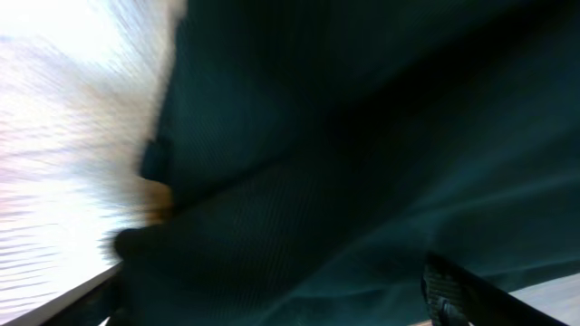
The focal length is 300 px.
1. how far in front of the tool tip is the garment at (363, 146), along the approach
Measure in millimeters. Return JSON.
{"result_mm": 26}
2. Looking at the gripper, is the garment off to its left or its right? Return JSON.
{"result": "right"}
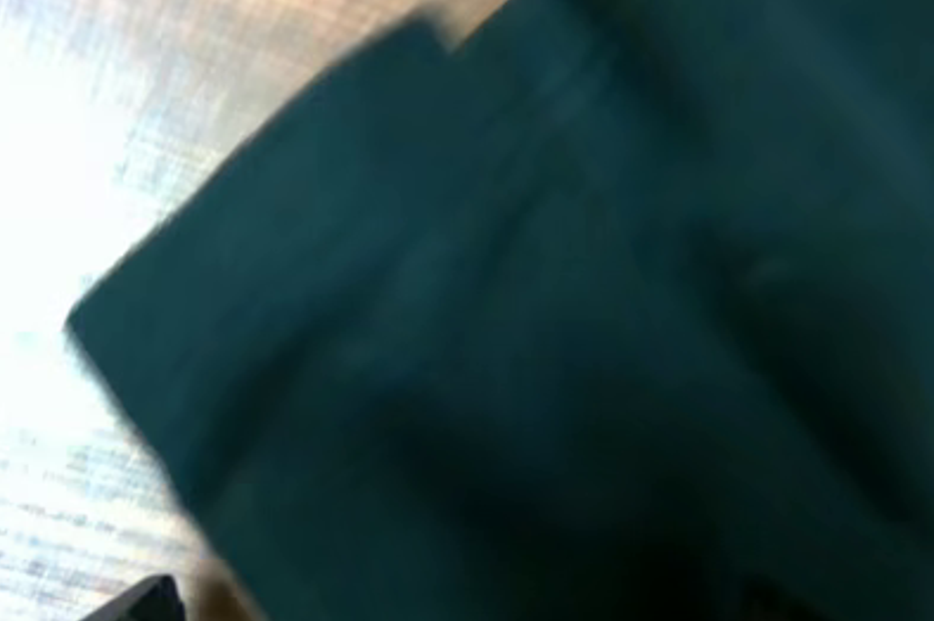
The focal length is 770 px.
3. how far in front of the tool tip is the garment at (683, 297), along the approach
Measure in millimeters. Return JSON.
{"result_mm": 34}
4. Looking at the gripper, is the garment off to its left or its right? Return JSON.
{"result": "right"}
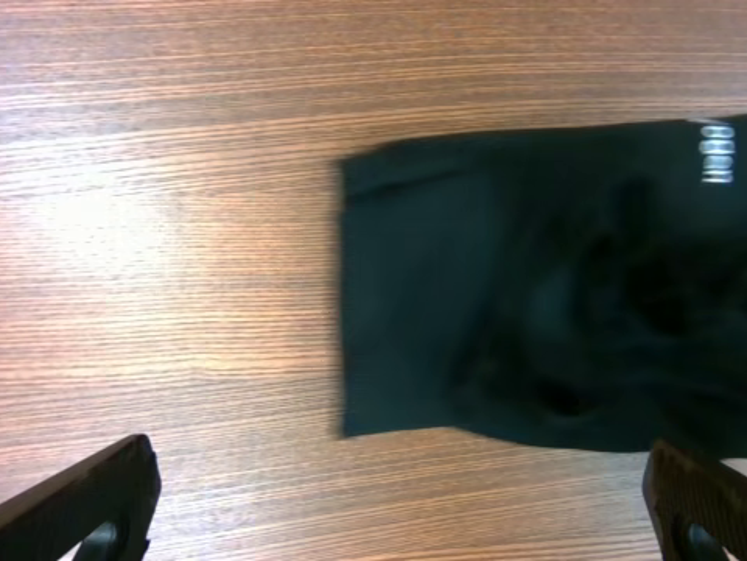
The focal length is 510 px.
5. how far in front of the tool tip is the garment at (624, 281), along the approach
Measure in millimeters. Return JSON.
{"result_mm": 201}
6. Looking at the gripper, is the garment off to its left or its right? Return JSON.
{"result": "right"}
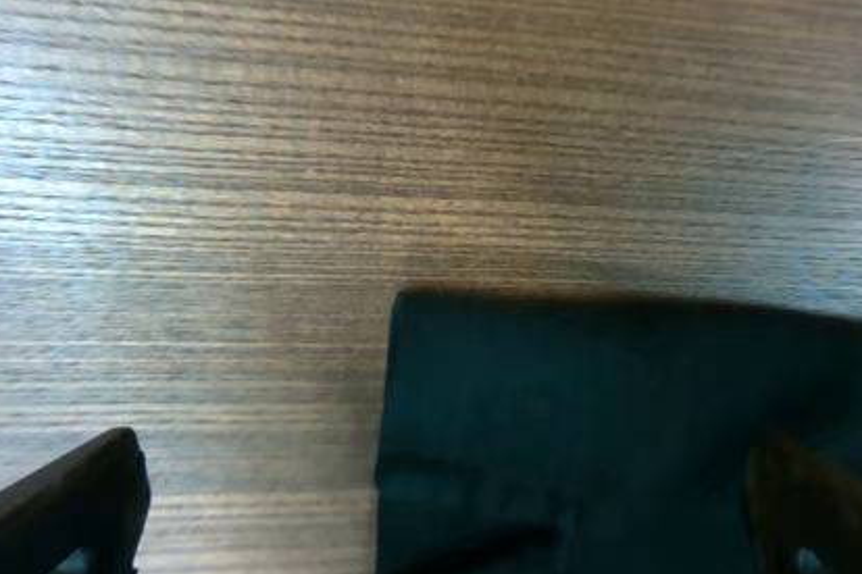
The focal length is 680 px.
7. how far in front of the tool tip is the garment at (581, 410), along the approach
Measure in millimeters. Return JSON.
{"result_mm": 56}
8. Looking at the gripper, is the garment off to its left or its right? Return JSON.
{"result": "right"}
